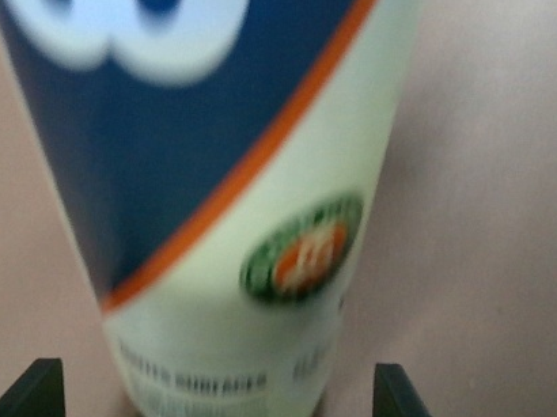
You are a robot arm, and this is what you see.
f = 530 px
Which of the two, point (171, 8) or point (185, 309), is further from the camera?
Point (185, 309)
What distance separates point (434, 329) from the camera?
22.3 cm
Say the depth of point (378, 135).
9.9 cm
